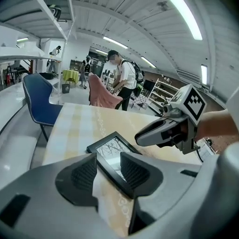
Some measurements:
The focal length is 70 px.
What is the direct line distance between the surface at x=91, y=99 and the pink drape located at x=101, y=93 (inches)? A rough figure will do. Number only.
11
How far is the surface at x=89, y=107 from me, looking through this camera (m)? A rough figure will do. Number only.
0.31
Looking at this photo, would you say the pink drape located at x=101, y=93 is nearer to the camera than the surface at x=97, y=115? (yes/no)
No.
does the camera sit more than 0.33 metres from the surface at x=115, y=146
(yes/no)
No.
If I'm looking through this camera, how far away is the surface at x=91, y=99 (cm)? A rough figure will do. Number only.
127
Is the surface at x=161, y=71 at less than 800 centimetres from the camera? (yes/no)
Yes.
